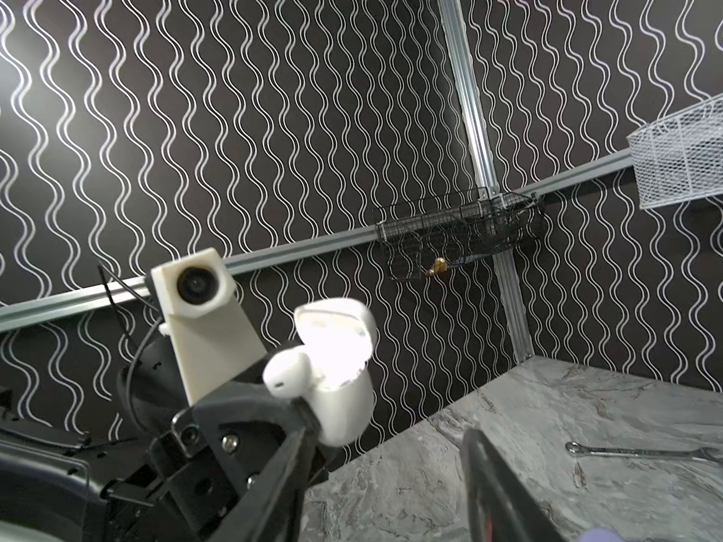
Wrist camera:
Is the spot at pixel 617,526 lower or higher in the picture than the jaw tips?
The spot at pixel 617,526 is lower in the picture.
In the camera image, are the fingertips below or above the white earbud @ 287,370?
The fingertips appear below the white earbud @ 287,370 in the camera image.
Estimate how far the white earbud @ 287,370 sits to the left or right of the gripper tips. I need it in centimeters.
Just about 3.5 centimeters left.
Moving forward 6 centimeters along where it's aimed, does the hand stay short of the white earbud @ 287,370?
no
